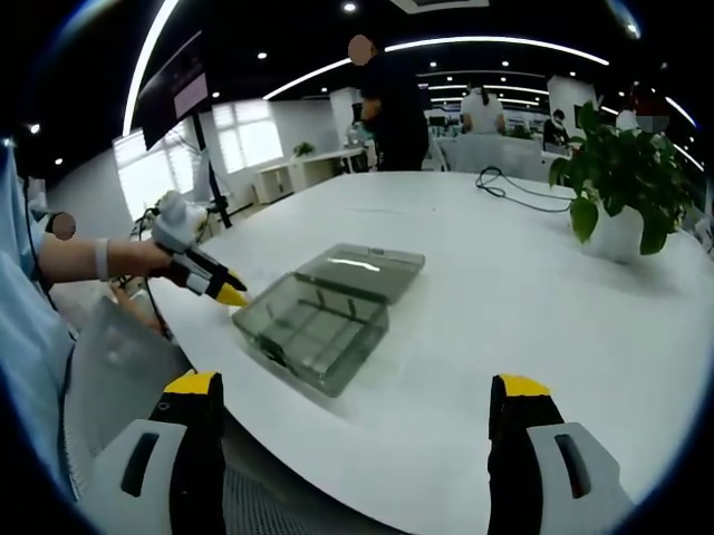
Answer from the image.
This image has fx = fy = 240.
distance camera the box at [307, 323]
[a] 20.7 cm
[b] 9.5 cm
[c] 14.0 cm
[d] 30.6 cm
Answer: d
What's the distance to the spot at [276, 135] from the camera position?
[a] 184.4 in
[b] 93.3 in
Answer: a
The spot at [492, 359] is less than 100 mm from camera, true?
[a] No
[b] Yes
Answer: a
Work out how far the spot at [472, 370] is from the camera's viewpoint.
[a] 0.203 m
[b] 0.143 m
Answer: a
